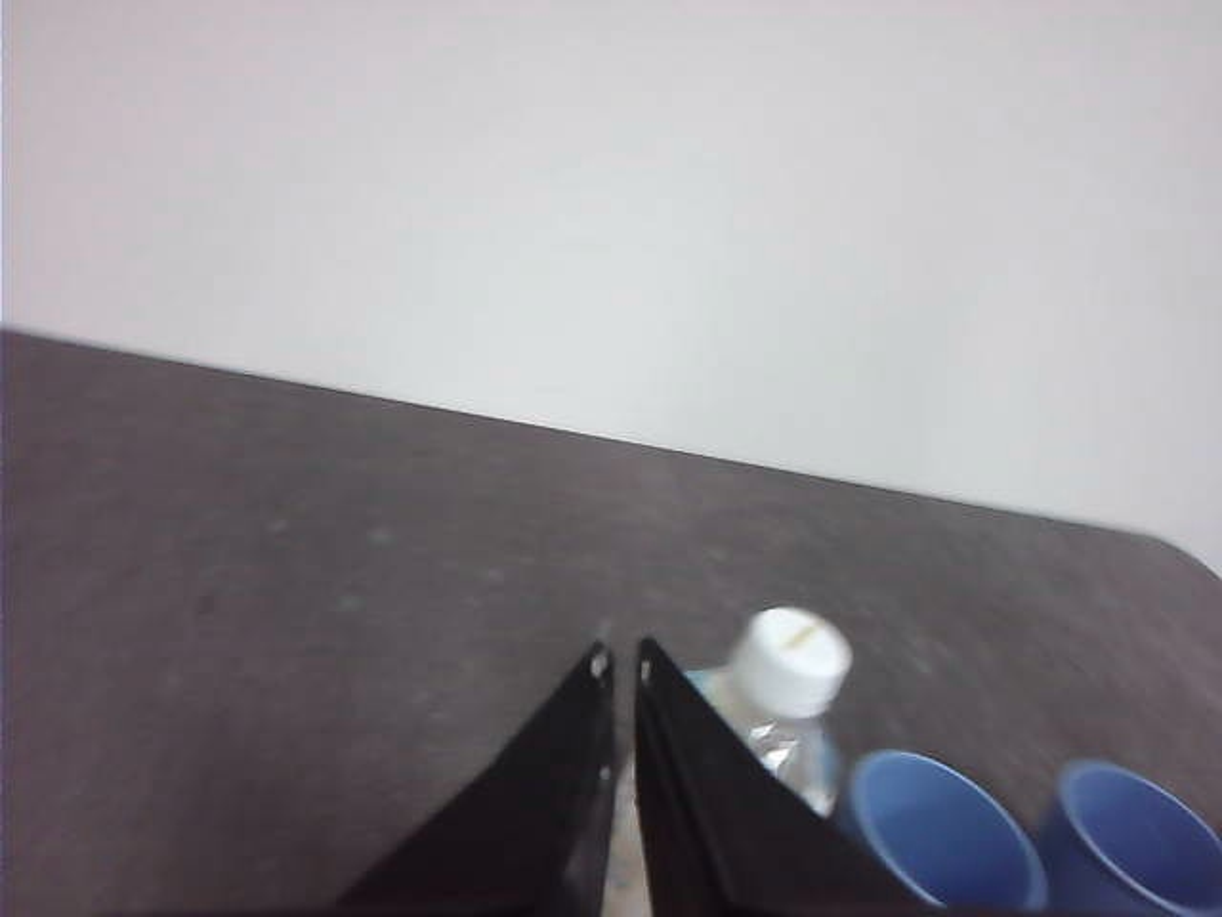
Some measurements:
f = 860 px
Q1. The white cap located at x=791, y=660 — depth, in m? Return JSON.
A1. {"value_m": 0.258}

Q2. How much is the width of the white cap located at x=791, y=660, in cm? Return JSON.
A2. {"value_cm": 3.2}

